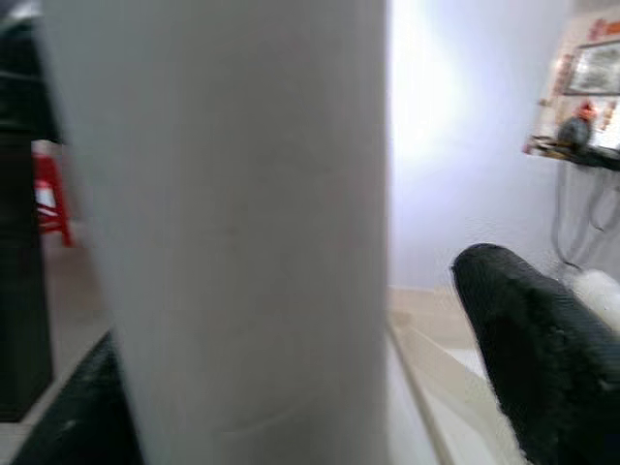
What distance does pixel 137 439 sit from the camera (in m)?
0.065

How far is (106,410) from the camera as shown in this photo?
0.201 feet

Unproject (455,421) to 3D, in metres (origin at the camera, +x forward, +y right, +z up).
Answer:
(0.292, 0.109, -0.143)

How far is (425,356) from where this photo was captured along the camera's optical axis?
1.205 ft

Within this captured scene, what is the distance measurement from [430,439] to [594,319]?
8.72 inches

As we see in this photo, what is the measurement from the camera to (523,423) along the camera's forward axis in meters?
0.067

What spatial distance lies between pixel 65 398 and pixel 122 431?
0.010 m

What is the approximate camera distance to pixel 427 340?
377mm

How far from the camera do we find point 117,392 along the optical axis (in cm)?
6.3

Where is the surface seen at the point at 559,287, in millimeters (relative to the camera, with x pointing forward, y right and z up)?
(68, 43, -10)

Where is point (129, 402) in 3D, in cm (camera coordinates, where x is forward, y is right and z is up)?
(6.4, -3.0, -2.8)

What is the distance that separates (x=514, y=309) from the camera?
73 mm

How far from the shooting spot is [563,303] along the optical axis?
0.210 ft

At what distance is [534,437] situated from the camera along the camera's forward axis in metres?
0.064
